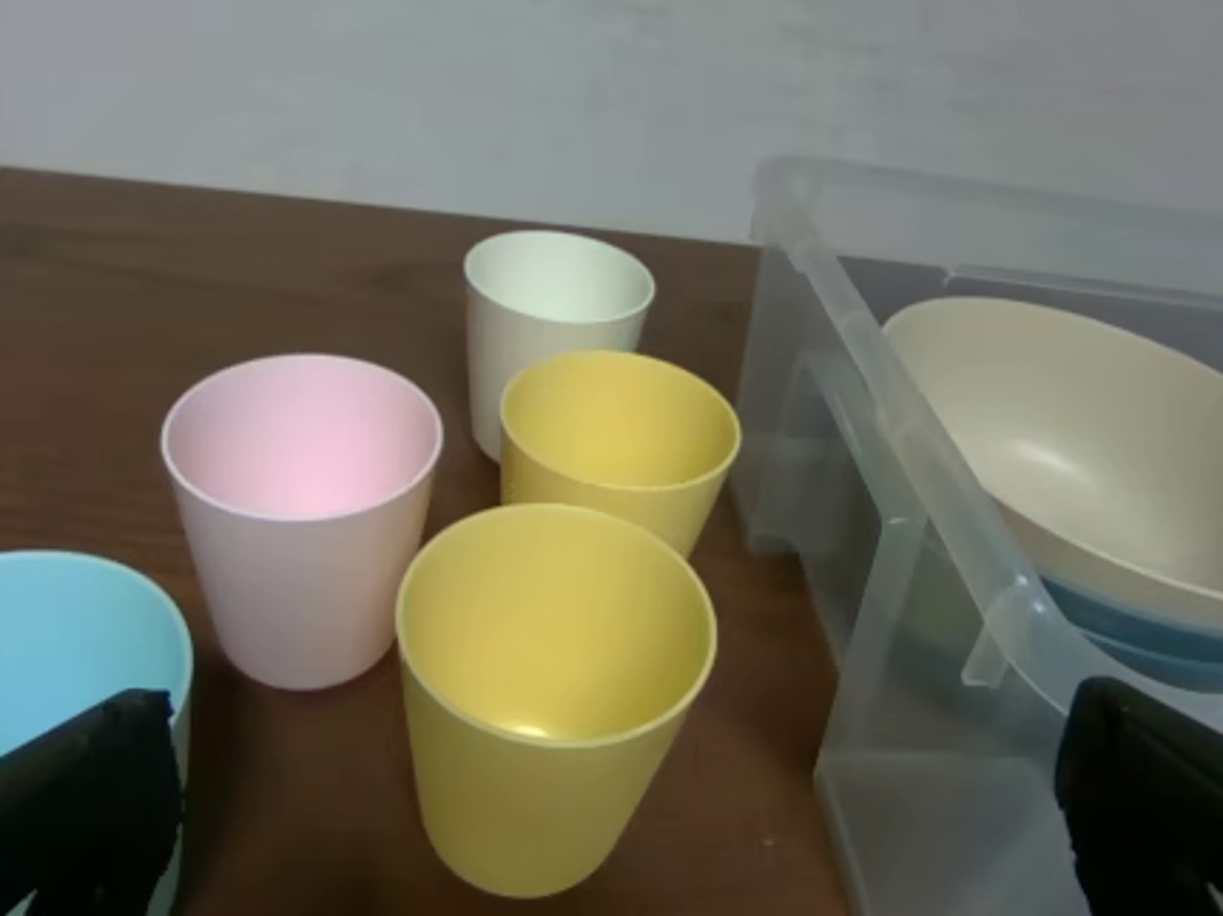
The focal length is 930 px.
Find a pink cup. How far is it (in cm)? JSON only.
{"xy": [300, 436], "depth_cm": 29.4}
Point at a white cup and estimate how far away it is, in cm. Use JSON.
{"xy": [558, 288], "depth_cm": 39.0}
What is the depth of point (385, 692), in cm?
28.9
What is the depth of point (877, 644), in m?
0.240
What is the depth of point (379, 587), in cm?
26.2
